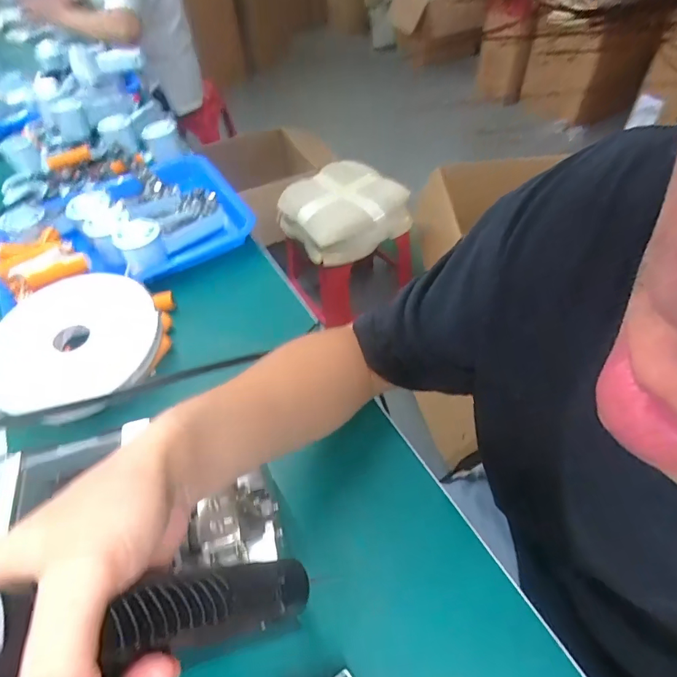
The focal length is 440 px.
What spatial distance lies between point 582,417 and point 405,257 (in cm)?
102.9

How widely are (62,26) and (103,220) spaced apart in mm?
945

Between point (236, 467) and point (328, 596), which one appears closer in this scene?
point (236, 467)

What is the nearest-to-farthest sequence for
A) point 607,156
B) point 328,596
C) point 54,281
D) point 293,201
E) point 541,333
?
point 607,156, point 541,333, point 328,596, point 54,281, point 293,201

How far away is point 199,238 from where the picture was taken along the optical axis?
613 mm

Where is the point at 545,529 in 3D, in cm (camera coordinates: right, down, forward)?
(17.8, 16.4, 37.9)

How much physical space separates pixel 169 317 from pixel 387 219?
0.79 m

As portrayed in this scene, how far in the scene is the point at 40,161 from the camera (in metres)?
0.76

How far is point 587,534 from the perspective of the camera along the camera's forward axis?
1.088 feet

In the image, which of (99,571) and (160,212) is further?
(160,212)

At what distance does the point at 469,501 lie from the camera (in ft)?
1.78

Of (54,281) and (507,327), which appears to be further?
(54,281)

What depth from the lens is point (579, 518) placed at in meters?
0.34

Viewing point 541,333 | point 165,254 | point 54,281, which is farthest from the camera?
point 165,254

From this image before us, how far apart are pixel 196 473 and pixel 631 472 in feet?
0.85

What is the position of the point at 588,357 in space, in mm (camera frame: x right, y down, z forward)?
(160, 12, 281)

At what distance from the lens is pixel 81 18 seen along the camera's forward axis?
1.02 m

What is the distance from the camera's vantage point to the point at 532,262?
0.28 metres

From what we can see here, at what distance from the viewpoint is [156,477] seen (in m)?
0.20

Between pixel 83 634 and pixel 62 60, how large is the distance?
1156 mm

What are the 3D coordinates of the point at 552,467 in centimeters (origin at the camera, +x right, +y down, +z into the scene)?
(16.7, 10.0, 34.3)

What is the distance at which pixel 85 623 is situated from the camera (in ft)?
0.48

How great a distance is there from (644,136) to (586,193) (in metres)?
0.04
